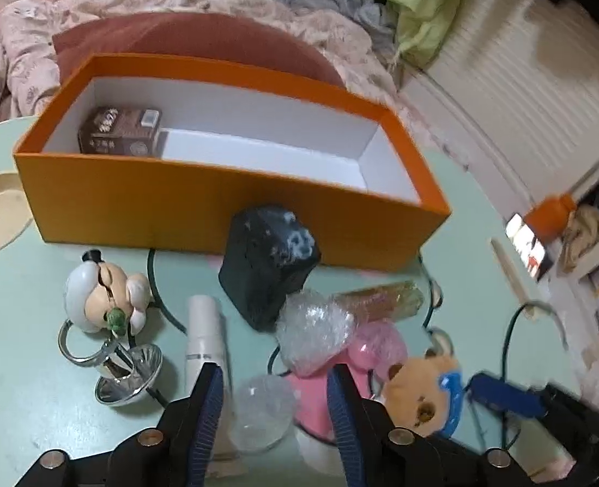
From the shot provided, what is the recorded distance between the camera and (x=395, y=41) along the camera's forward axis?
2.897ft

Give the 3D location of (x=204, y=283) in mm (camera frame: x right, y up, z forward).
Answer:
(-53, -22, 181)

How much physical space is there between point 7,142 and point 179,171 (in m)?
0.205

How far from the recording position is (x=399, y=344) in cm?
18.4

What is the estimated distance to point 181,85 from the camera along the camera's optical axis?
227 mm

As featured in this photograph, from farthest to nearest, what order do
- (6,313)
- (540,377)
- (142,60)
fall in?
(540,377), (142,60), (6,313)

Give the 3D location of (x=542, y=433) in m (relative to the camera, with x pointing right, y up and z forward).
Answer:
(0.218, -0.153, 0.199)

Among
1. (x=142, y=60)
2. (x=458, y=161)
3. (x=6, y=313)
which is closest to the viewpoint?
(x=6, y=313)

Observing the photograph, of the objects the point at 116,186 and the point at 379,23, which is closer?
the point at 116,186

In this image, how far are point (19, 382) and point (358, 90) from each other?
653 millimetres

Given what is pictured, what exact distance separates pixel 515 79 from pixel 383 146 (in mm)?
689

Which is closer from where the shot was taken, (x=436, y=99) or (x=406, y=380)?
(x=406, y=380)

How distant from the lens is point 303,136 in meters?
0.281

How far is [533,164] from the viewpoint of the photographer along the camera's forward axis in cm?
64.0

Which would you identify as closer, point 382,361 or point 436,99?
point 382,361

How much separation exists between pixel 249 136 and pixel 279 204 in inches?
5.27

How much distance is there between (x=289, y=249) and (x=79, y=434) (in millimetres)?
128

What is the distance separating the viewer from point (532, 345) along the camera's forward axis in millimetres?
254

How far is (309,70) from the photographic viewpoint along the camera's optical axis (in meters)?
0.318

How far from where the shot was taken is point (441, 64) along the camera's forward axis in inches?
32.19

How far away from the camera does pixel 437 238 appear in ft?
0.941

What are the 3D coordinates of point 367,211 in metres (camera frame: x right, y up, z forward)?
(0.036, 0.017, 0.177)

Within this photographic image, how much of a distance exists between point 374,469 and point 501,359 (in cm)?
22.6
